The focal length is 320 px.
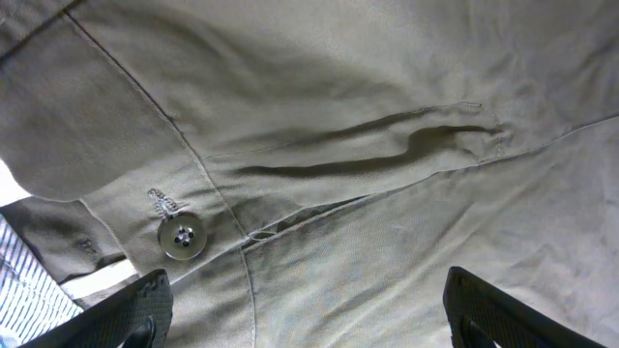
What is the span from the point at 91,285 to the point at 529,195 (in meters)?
0.239

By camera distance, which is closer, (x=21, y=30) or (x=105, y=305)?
(x=105, y=305)

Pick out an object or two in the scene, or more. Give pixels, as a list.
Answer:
- button (182,237)
- striped inner waistband (29,279)

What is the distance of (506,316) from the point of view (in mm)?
67

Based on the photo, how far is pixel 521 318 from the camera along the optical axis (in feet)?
0.209

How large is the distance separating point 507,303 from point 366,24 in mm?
117

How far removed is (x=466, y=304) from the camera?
0.083 m

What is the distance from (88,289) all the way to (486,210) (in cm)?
20.2

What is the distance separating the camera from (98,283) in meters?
0.117

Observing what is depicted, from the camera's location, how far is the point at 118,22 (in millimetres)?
106

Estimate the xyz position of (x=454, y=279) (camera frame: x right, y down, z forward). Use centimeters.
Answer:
(4.1, 3.0, 9.0)

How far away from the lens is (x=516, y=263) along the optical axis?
0.203 metres

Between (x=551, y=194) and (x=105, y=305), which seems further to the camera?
(x=551, y=194)

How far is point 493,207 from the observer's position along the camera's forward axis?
7.44 inches

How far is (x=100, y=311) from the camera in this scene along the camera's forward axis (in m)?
0.067

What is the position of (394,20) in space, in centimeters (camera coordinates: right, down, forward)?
(3.8, -7.0, 14.1)
